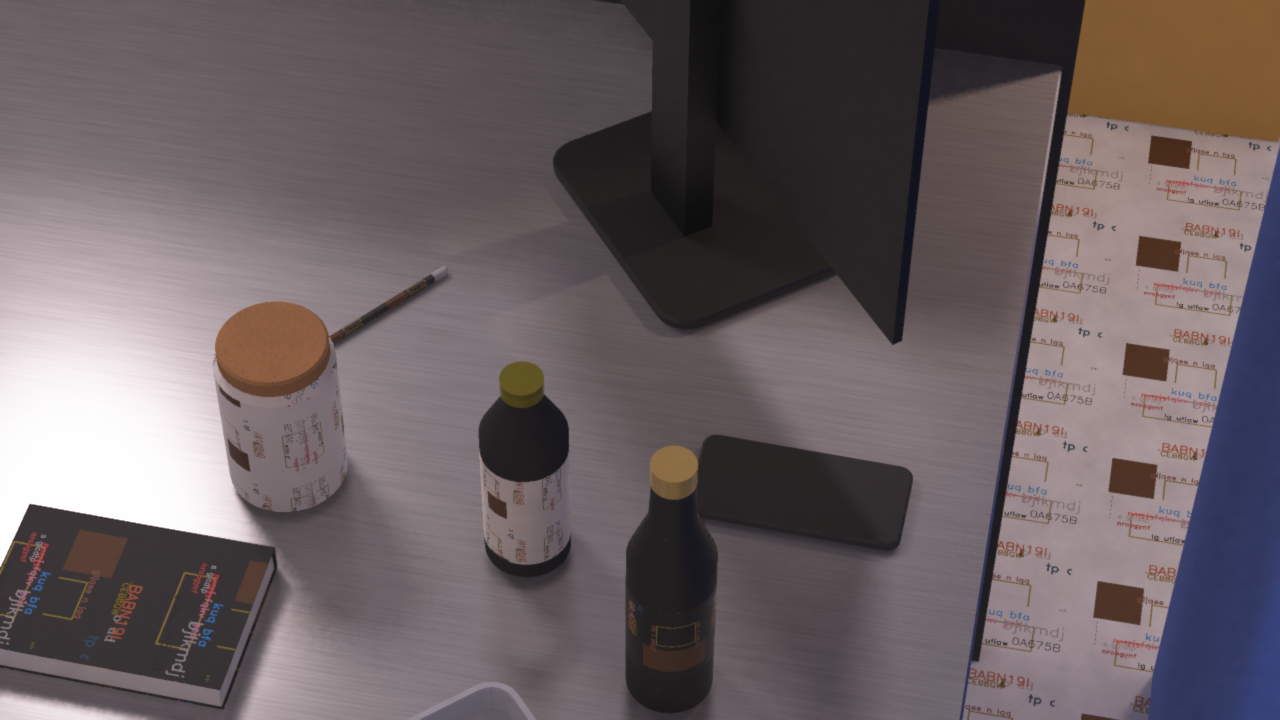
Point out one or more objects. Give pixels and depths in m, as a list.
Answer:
- jar (280, 406): 1.981 m
- monitor (799, 129): 2.034 m

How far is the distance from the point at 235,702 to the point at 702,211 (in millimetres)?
545

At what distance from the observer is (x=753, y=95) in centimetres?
208.7

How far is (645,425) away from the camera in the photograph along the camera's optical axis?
213.0 cm

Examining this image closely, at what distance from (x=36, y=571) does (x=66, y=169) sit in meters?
0.421

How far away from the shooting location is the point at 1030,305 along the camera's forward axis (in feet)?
8.557

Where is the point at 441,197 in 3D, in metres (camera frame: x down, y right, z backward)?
(-0.128, -0.157, -2.284)

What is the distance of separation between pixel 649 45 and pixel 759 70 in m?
0.354

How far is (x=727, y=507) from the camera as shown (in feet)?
6.789

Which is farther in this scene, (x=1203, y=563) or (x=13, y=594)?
(x=1203, y=563)

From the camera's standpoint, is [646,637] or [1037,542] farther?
[1037,542]

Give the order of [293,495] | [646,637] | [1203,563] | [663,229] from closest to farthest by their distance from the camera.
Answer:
[646,637] → [293,495] → [663,229] → [1203,563]

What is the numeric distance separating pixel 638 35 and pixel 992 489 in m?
0.547

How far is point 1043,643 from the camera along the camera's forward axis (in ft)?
9.969

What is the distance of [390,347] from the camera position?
2180mm

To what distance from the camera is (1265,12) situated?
338.5 centimetres

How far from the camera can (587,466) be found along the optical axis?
210.4 centimetres

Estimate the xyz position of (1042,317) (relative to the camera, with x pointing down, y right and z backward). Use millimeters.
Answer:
(-49, 466, -3344)
